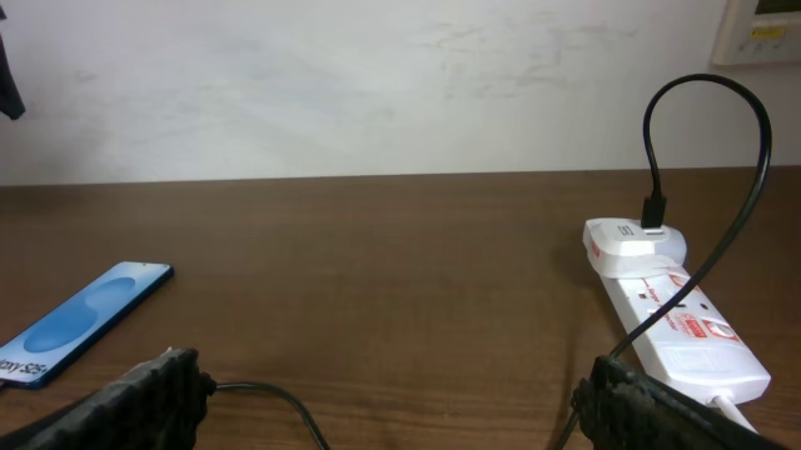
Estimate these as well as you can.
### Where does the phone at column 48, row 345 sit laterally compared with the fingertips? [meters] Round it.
Should be 0.30m left.

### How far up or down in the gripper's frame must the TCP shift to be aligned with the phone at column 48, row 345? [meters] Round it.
Go 0.17m down.

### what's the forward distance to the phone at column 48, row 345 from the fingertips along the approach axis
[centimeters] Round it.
20cm or so.

